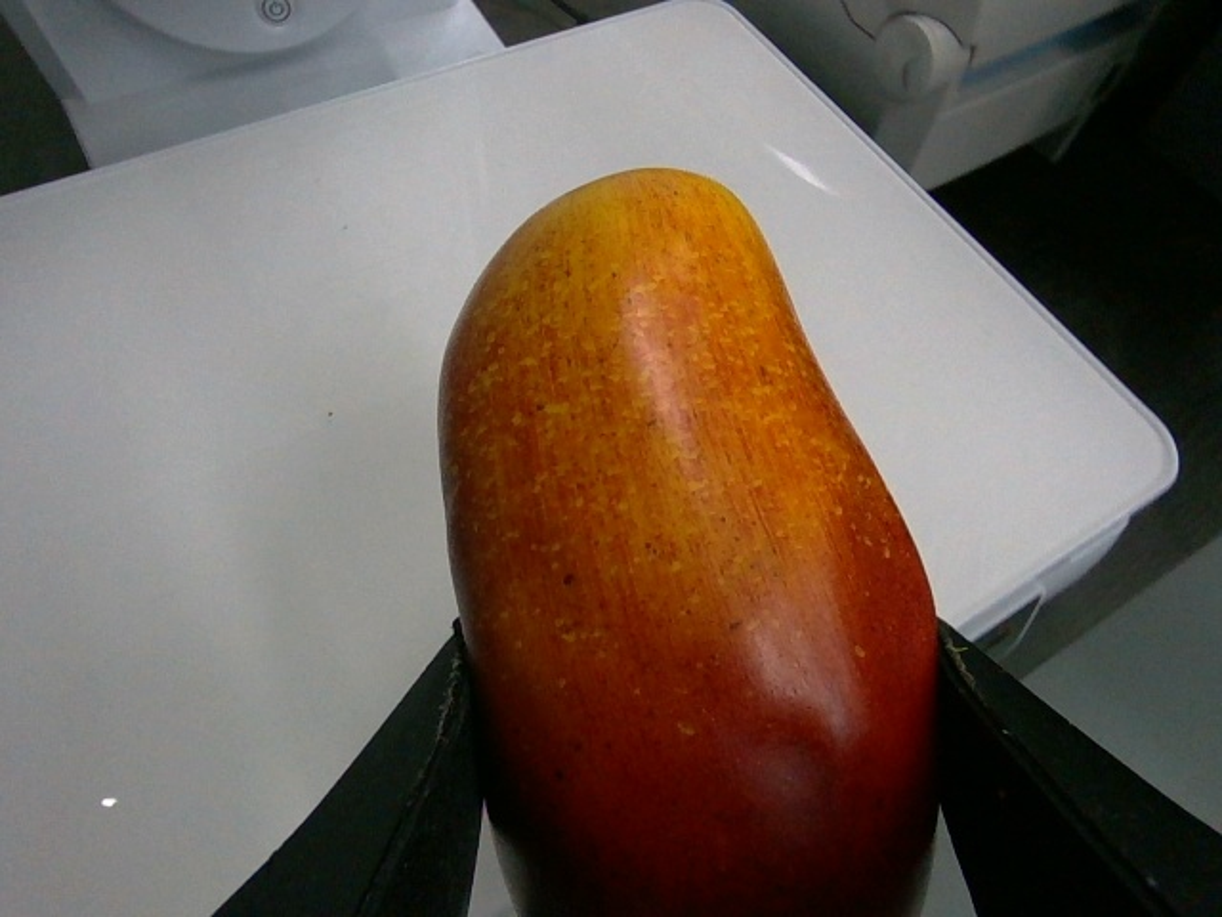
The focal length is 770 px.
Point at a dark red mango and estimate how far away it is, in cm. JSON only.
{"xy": [688, 553], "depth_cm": 7.5}
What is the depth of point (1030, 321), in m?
0.28
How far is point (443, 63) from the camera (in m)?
0.34
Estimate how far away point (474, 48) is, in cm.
34.8
